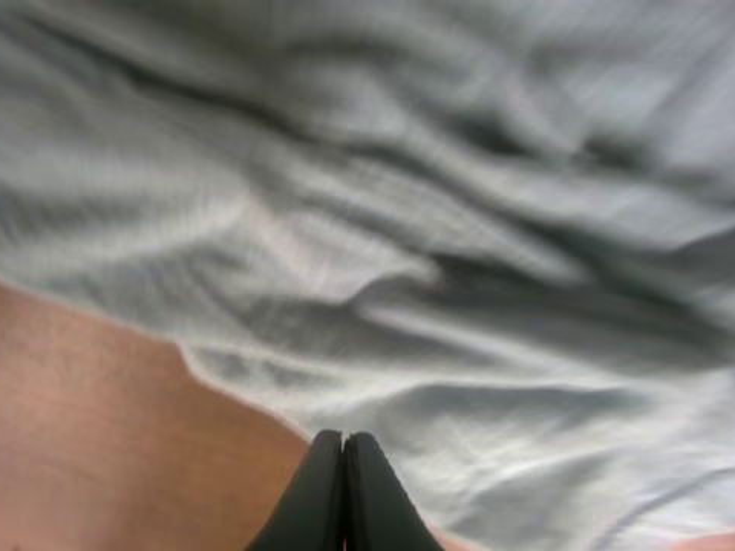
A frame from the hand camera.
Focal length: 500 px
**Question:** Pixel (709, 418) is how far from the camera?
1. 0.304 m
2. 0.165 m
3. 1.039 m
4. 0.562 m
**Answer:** 2

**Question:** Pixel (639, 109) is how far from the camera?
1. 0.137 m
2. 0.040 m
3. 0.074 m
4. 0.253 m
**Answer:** 1

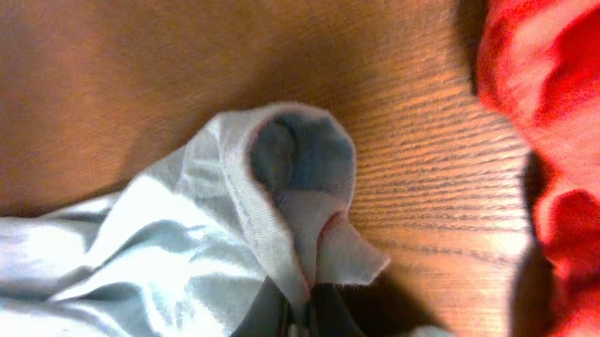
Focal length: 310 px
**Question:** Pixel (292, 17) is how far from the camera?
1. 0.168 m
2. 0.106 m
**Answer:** 2

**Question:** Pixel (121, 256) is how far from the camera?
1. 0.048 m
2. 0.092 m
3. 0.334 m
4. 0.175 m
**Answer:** 4

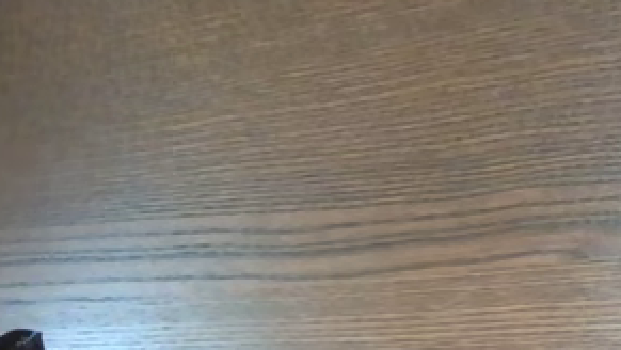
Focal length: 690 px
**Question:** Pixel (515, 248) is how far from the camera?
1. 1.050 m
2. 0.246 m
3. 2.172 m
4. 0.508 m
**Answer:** 2

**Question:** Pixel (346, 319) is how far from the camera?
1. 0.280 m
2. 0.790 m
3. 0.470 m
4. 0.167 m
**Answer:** 1

